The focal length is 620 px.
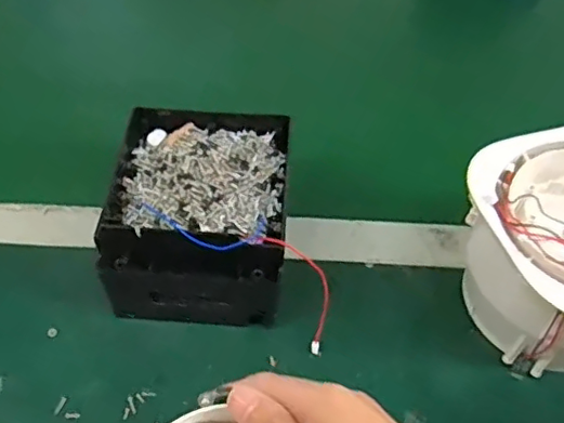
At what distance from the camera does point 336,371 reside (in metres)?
0.409

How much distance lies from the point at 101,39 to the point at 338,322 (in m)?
0.662

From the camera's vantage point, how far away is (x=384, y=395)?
0.405m

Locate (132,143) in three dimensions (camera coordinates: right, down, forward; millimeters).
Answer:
(-110, -49, 450)

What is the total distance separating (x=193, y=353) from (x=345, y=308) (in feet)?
0.371

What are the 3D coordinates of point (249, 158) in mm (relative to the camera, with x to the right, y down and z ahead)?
(-24, -37, 441)

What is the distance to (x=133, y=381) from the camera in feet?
1.305

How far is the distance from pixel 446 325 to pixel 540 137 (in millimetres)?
140

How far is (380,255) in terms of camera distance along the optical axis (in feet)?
1.558

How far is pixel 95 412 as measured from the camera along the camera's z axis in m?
0.385

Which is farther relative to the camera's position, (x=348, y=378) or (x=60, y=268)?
(x=60, y=268)

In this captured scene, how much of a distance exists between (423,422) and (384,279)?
109mm

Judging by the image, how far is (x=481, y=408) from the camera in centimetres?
41.6

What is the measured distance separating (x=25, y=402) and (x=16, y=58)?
2.135 ft

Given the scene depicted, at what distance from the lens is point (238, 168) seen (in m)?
0.432

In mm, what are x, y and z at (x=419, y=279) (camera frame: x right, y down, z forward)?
(100, 51, 463)

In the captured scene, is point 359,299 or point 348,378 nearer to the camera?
point 348,378

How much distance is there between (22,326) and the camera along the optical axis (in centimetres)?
42.1

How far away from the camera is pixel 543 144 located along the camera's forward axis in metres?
0.422

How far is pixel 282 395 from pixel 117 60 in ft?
2.543
